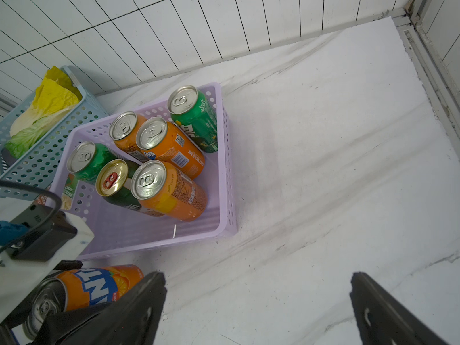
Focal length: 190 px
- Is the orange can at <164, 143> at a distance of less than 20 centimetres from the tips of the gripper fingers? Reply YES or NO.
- NO
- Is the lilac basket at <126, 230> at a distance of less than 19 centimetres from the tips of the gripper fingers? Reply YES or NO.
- NO
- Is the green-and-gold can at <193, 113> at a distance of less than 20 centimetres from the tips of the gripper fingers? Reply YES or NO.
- NO
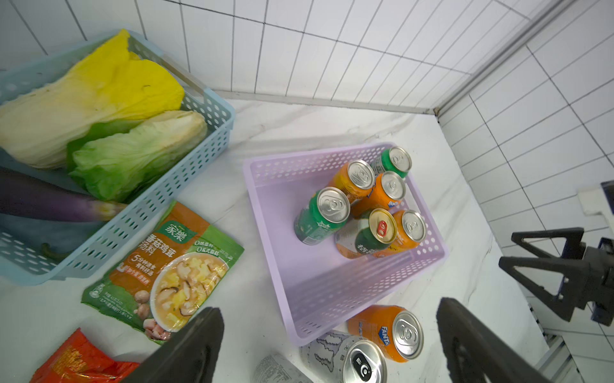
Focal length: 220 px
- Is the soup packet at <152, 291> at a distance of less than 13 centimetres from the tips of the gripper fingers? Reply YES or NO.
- NO
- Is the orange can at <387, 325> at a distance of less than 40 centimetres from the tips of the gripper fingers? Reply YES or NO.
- YES
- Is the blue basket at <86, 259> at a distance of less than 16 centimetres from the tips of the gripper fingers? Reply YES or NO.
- NO
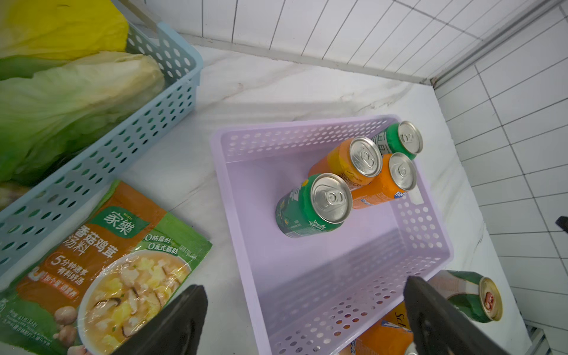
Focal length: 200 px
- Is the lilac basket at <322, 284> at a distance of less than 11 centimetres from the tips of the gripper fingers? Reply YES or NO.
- NO
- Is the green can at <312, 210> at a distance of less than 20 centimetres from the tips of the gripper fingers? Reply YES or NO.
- YES
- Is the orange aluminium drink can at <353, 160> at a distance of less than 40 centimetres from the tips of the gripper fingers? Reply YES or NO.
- YES
